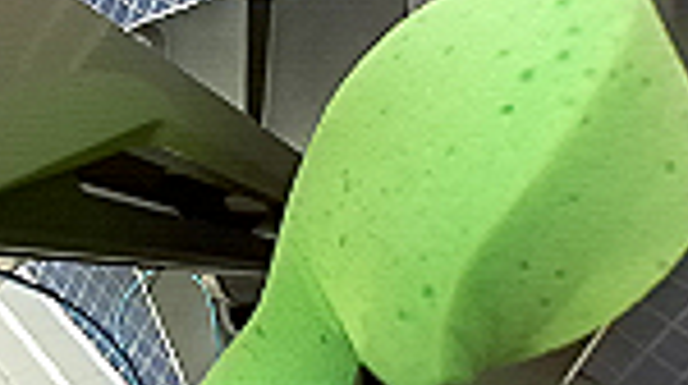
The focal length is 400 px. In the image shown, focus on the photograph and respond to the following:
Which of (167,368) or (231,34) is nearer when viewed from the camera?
(231,34)

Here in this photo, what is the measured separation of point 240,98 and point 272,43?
9.4cm

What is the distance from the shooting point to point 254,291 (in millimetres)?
366

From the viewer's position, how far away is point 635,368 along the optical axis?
1.928ft

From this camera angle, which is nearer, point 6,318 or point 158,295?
point 158,295

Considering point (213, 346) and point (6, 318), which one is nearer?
point (213, 346)

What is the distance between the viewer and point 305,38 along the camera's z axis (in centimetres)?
49.5

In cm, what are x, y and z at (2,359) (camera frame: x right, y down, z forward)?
(-74.5, 36.6, 82.2)

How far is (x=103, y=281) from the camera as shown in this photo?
94.1 centimetres

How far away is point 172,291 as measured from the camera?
478mm

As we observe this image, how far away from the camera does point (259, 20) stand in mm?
498

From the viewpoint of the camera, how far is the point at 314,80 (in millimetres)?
478

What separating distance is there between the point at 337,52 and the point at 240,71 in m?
0.117

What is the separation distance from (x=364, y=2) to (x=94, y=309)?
0.961 m

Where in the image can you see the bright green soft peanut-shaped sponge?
(488, 190)

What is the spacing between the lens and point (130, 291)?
90.6 cm

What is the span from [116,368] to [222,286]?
2.699ft

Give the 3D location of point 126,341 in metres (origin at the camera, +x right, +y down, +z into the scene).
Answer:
(-0.522, 0.357, 0.923)
